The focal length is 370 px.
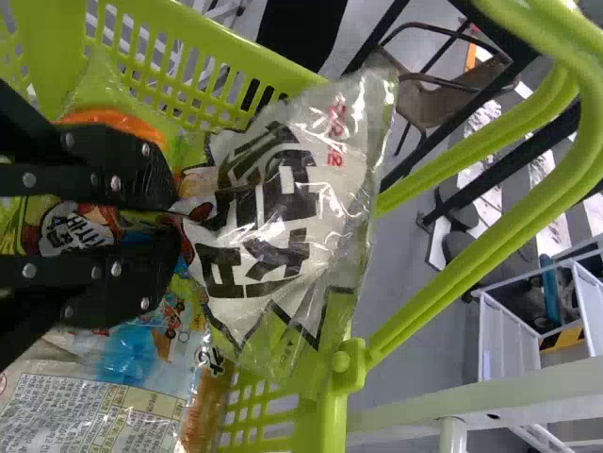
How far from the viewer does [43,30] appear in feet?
0.793

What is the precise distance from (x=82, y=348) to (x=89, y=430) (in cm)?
4.1

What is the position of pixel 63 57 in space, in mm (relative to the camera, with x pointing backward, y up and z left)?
(-259, 118, 171)

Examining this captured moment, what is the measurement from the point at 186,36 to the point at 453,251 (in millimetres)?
1860

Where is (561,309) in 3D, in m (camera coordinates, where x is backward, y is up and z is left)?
(-1.821, -0.421, -1.265)

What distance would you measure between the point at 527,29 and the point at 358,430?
21.9cm

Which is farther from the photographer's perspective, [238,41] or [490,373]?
[490,373]

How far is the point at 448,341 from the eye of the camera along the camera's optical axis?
1.638 metres

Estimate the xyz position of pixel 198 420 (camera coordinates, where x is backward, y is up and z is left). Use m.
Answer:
(-0.211, -0.112, 0.061)

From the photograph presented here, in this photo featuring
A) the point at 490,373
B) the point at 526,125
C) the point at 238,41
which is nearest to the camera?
the point at 526,125

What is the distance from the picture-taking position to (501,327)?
168.2 cm

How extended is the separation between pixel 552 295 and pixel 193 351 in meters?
2.110

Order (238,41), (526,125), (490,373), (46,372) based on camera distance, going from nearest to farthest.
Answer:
(526,125), (46,372), (238,41), (490,373)

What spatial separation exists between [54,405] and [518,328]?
196.6 cm

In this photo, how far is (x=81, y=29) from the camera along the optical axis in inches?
9.97

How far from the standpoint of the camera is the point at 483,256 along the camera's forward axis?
0.382 ft

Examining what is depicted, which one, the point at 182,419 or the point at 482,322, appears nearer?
the point at 182,419

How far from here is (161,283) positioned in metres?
0.146

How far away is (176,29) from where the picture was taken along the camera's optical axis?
26.0 cm

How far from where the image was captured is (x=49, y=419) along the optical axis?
183 millimetres

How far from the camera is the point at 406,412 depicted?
197 mm

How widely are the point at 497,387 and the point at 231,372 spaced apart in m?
0.151

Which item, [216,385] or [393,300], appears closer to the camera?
[216,385]
